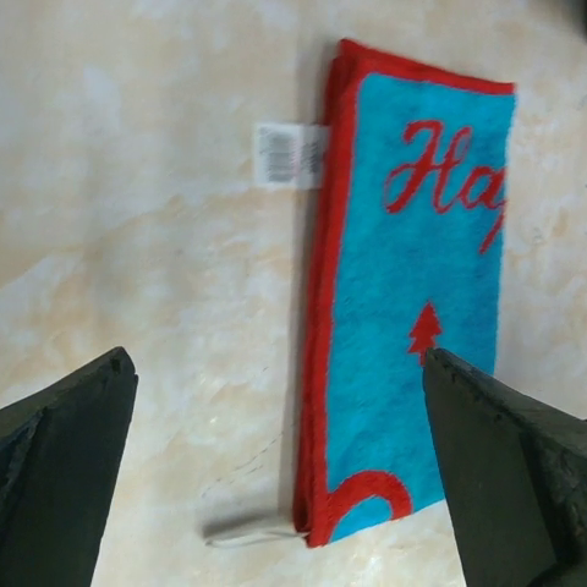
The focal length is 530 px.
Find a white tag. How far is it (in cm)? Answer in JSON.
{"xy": [289, 143], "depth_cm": 25.2}
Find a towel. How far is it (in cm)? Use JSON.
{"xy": [407, 237], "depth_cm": 27.9}
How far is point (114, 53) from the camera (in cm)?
20.9
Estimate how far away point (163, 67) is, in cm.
21.9
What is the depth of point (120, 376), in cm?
13.6
